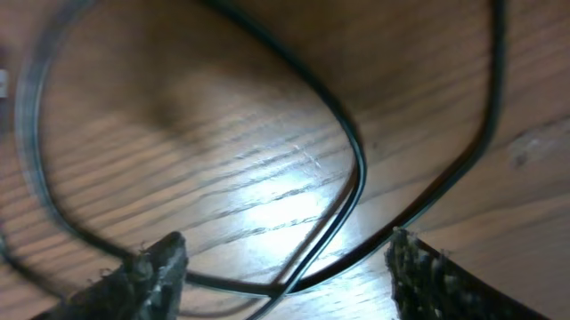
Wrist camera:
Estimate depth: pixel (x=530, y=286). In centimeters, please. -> Close to 15.8 cm.
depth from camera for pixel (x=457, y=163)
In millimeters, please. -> Looks like 129 mm.
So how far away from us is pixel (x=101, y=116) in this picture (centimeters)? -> It's 11.9 cm away.
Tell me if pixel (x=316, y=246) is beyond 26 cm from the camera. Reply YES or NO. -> NO
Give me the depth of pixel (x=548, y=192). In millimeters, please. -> The camera is 135 mm from pixel (x=548, y=192).
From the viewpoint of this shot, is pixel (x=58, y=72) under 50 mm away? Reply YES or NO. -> NO
